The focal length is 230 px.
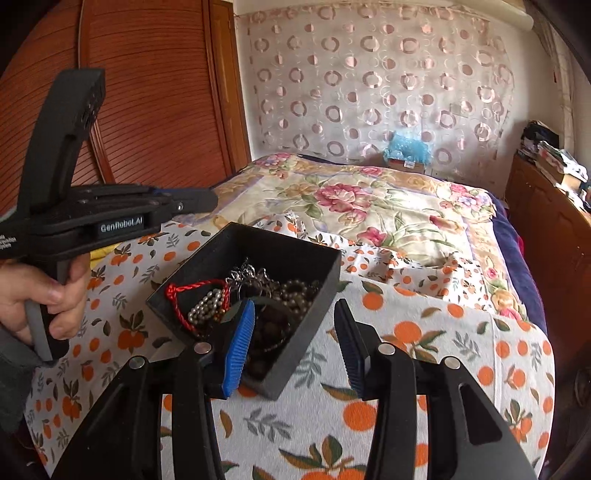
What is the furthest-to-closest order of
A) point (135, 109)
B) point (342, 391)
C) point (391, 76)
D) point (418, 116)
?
point (418, 116) → point (391, 76) → point (135, 109) → point (342, 391)

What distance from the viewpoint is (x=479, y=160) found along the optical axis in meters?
1.266

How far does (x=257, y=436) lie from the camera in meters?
0.127

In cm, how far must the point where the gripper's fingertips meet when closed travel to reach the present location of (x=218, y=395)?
7.7

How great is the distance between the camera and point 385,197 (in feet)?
3.126

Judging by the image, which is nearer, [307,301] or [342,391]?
[342,391]

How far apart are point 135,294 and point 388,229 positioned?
2.507ft

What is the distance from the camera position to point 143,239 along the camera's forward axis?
1.134 ft

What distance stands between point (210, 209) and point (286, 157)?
1.252m

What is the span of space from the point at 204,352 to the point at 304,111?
208.1 centimetres

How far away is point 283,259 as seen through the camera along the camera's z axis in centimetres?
22.5

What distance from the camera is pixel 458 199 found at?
0.901 metres

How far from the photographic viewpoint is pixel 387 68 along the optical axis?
47.93 inches

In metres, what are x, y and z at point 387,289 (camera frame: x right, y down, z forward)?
(0.097, 0.042, 0.222)

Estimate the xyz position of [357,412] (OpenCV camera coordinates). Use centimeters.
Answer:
(4.8, 12.4, 13.6)

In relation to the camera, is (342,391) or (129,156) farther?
(129,156)

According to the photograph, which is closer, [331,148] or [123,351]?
[123,351]

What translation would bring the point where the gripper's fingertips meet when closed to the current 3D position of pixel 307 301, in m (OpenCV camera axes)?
(0.010, 0.010, 0.069)

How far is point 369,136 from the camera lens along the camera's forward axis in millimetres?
1662

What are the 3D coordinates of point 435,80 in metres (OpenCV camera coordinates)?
(1.059, -1.271, 1.104)

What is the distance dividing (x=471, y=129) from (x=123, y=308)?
2.099 meters

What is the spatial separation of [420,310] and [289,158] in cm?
126.6

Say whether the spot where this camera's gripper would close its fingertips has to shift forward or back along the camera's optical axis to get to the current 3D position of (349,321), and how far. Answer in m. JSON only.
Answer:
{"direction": "back", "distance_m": 0.033}

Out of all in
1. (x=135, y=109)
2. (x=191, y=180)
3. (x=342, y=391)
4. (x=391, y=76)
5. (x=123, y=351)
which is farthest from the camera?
(x=391, y=76)

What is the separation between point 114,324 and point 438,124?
6.748 ft

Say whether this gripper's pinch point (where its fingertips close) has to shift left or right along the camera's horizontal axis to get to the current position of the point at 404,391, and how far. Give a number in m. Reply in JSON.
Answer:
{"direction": "right", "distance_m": 0.032}

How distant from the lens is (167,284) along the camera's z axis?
0.599 ft
